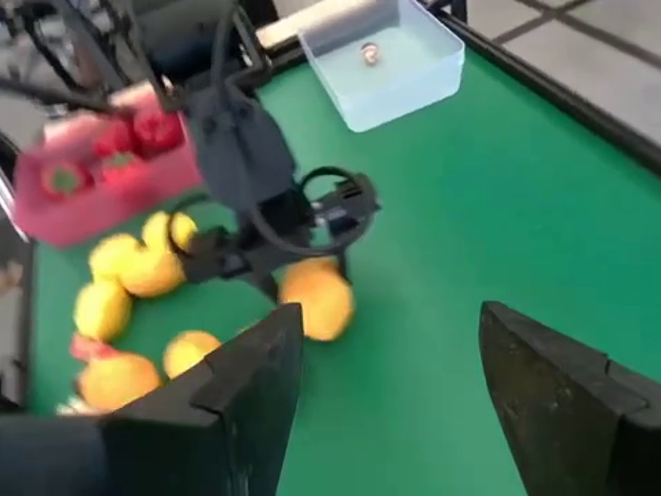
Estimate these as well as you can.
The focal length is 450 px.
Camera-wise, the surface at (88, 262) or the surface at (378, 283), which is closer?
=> the surface at (378, 283)
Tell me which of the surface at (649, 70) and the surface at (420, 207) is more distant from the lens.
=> the surface at (649, 70)
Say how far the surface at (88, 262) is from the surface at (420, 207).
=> approximately 45.3 centimeters
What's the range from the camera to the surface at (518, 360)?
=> approximately 8.5 centimeters
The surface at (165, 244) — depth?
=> approximately 54.6 centimeters
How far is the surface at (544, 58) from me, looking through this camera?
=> approximately 210.1 centimeters
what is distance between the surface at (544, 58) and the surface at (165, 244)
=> approximately 217.3 centimeters
